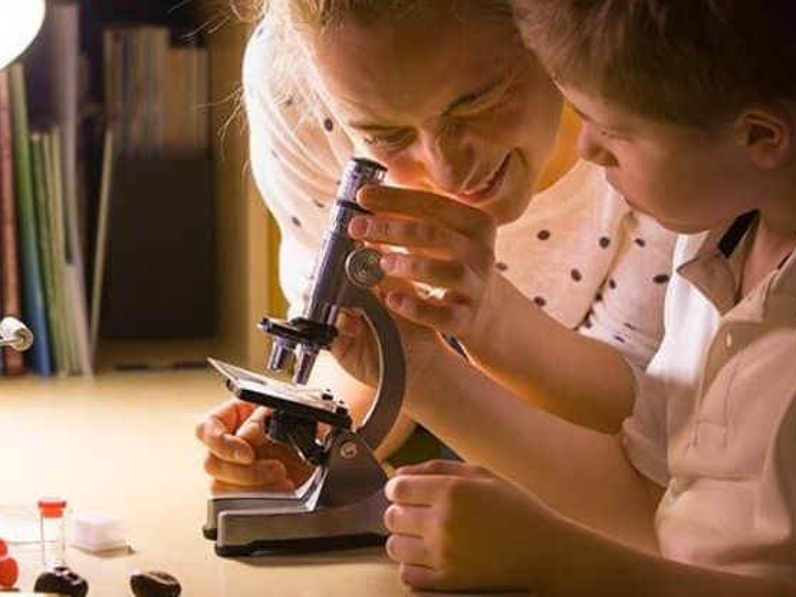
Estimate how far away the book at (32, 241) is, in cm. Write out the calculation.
Endpoints: (12, 66), (41, 373)
Actual size ≈ 37.2 cm
Apparent size = √((41 − 12)² + (373 − 66)²) = 308 px
Focal length ≈ 1910 px
Distance = focal length × actual size ÷ apparent size = 1910 × 37.2 ÷ 308 = 230.7 cm
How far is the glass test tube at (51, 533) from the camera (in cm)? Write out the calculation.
Endpoints: (51, 497), (54, 568)
Actual size ≈ 5.8 cm
Apparent size = √((54 − 51)² + (568 − 497)²) = 71 px
Distance = focal length × actual size ÷ apparent size = 1910 × 5.8 ÷ 71 = 156.0 cm
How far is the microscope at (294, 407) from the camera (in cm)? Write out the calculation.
Endpoints: (354, 157), (342, 547)
Actual size ≈ 31.5 cm
Apparent size = √((354 − 342)² + (547 − 157)²) = 390 px
Distance = focal length × actual size ÷ apparent size = 1910 × 31.5 ÷ 390 = 154.3 cm
